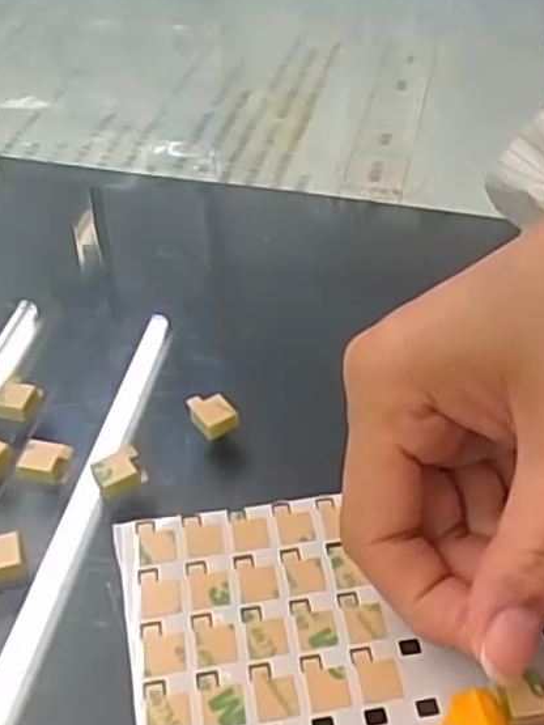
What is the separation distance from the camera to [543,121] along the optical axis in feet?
0.817

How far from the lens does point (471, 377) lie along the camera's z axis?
17.2 cm

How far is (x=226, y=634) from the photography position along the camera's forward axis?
19.0 centimetres

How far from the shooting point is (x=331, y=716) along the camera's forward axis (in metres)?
0.176

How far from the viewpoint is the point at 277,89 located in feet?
1.286

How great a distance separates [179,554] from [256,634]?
0.098 feet

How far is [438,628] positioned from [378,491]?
0.108 feet

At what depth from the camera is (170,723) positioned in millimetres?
175

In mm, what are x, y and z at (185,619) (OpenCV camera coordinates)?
(-21, 62, 193)

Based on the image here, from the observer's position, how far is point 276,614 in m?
0.194

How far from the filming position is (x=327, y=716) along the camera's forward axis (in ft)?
0.579

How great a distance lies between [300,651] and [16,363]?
1074mm

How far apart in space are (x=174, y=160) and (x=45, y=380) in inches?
35.14

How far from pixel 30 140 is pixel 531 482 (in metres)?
0.273

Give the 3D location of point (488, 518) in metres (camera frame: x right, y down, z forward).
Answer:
(0.054, 0.039, 0.197)

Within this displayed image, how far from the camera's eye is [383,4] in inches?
37.34

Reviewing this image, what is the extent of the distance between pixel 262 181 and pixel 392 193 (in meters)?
0.055

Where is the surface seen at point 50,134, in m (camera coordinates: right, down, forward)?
(-0.095, -0.099, 0.357)
